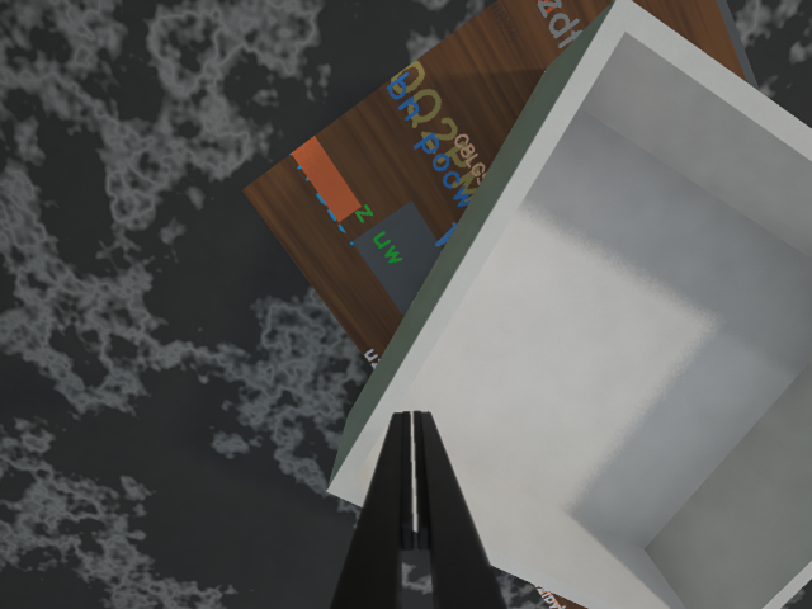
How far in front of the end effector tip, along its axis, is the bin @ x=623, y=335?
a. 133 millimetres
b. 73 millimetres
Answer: b. 73 millimetres
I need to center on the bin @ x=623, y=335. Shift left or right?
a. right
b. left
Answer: a. right
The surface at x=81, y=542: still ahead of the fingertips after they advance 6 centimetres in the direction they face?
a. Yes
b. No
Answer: a. Yes
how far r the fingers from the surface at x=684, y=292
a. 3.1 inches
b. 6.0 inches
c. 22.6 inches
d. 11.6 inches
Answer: b. 6.0 inches
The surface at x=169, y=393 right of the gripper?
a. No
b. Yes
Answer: a. No
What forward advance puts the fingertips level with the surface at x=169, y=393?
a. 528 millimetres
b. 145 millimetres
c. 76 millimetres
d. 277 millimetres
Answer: c. 76 millimetres
